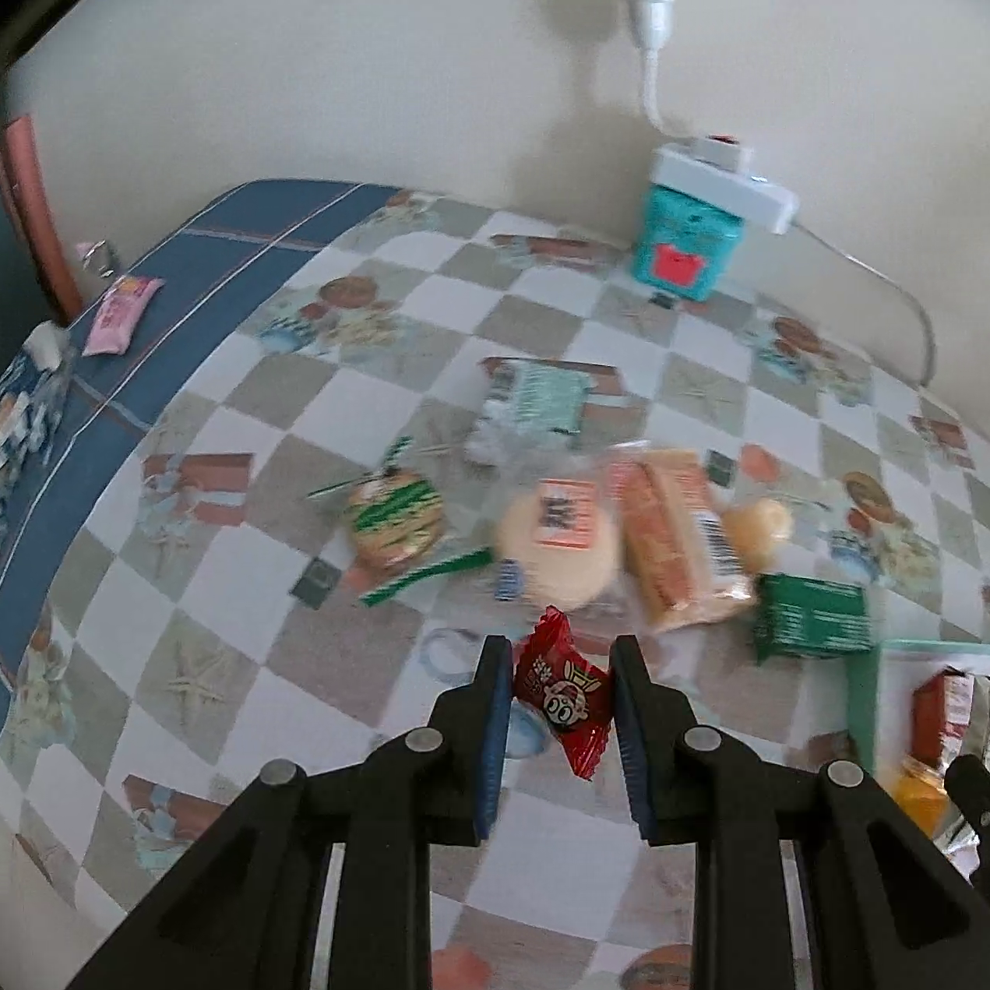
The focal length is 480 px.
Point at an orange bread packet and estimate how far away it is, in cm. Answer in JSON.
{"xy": [675, 538], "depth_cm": 22.8}
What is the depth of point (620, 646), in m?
0.113
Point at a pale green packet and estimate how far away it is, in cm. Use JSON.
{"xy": [531, 402], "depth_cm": 25.6}
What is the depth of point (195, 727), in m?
0.172
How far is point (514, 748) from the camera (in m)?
0.201
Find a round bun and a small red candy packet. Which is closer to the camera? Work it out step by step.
Round bun: at (558, 546), depth ≈ 20.2 cm
Small red candy packet: at (562, 698), depth ≈ 11.1 cm
Comparison: 11.1 < 20.2
Answer: small red candy packet
